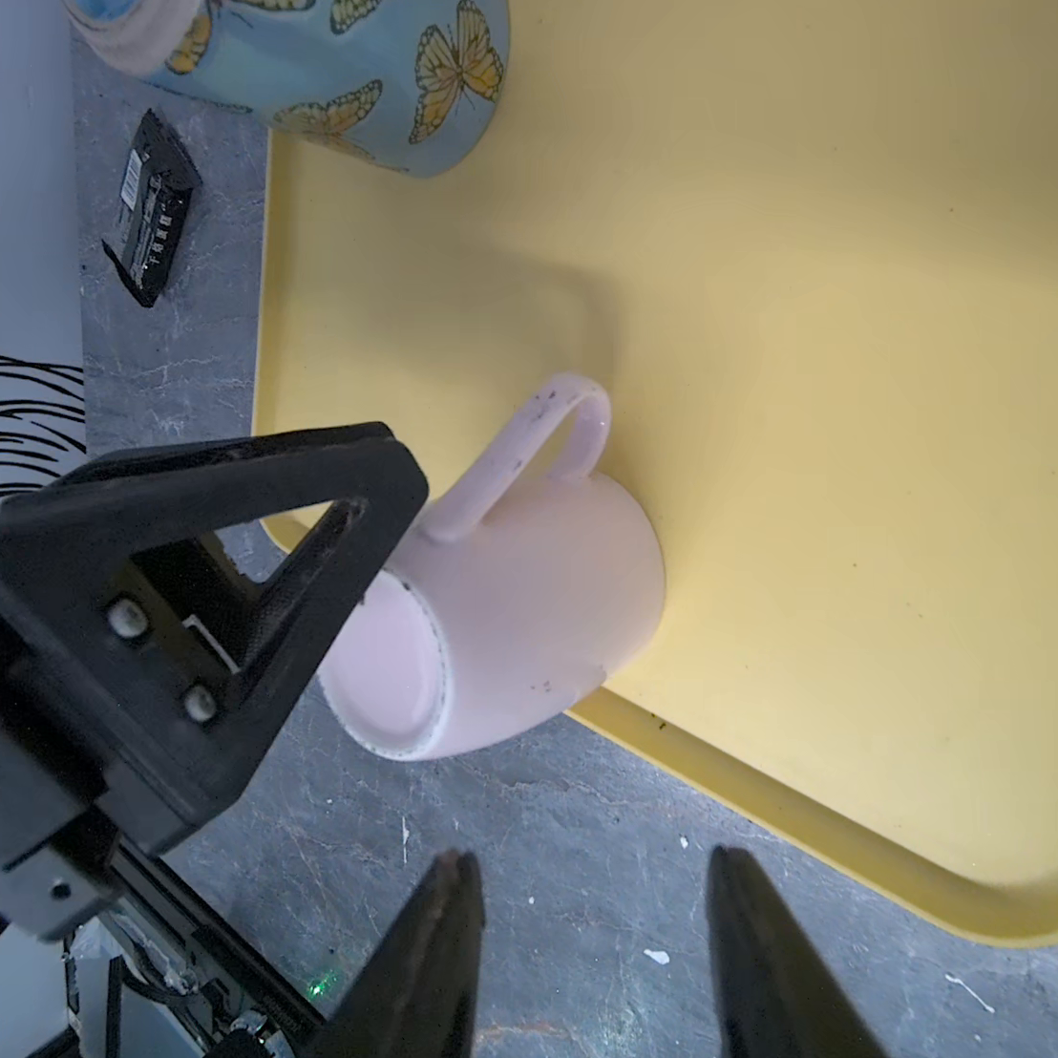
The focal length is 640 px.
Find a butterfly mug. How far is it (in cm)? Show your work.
Location: (343, 53)
Endpoints: (102, 62), (509, 62)
Apparent size = 509 - 102 = 407 px
Real size ≈ 12.6 cm
Distance from the camera = focal length · real size / apparent size = 640 · 12.6 / 407 = 19.8 cm
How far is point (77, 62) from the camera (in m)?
0.386
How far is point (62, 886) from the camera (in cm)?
11.8
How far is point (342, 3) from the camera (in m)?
0.183
